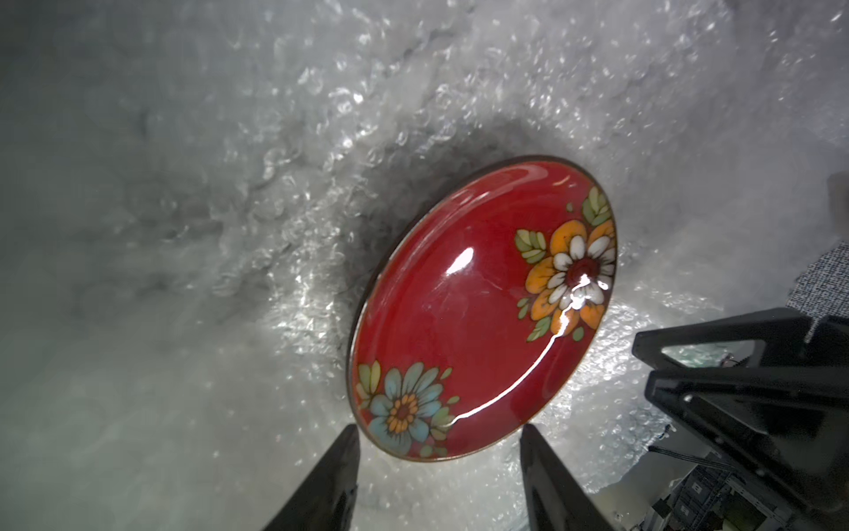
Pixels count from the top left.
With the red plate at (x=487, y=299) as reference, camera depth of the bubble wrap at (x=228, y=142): closer.
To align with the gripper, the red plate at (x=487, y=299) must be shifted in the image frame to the left.
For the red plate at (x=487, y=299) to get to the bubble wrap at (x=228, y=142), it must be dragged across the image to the left.
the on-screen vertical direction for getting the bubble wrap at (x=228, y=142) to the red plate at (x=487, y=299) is down
